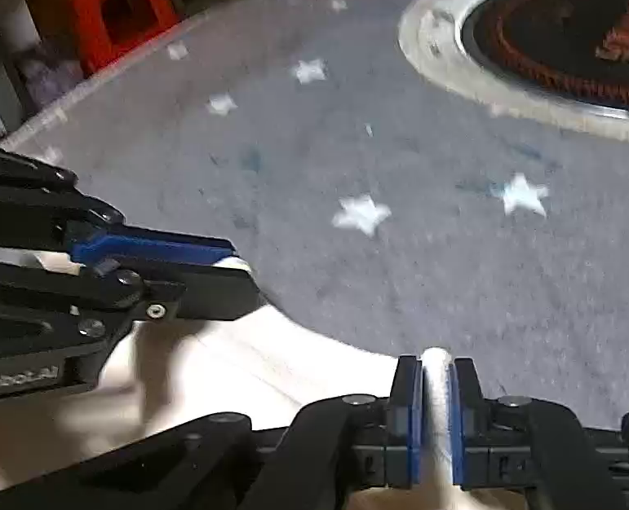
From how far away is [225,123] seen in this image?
34.8 cm

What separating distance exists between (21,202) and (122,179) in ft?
0.476

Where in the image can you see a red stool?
(119, 5)

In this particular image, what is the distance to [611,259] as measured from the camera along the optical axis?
0.684 ft

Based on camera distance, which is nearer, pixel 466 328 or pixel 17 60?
pixel 466 328

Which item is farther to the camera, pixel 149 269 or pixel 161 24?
pixel 161 24

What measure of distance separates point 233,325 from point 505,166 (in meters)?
0.140

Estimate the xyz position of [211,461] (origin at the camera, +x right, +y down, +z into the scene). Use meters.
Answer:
(-0.015, 0.028, 0.080)

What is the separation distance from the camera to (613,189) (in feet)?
0.772

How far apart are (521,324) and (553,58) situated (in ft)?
0.685

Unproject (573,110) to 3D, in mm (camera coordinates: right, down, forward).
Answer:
(132, -75, 287)

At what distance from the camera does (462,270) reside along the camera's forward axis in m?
0.224

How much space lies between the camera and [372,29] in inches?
15.85

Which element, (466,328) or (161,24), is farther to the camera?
(161,24)

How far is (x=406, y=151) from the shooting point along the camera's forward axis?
0.939 ft

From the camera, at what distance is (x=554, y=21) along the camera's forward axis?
0.370 meters

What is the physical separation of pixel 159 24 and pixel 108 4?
0.636 ft

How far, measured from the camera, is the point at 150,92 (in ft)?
1.344
